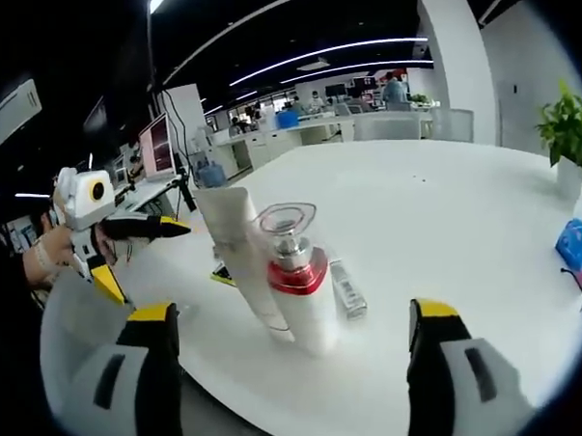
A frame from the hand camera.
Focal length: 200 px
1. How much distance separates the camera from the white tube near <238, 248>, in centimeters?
about 14.5 cm
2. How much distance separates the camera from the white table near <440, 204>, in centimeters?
about 34.9 cm
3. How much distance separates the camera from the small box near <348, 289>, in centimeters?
about 22.5 cm
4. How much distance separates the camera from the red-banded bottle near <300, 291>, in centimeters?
about 12.3 cm
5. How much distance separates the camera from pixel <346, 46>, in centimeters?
about 329.5 cm
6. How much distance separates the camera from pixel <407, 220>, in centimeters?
about 34.2 cm
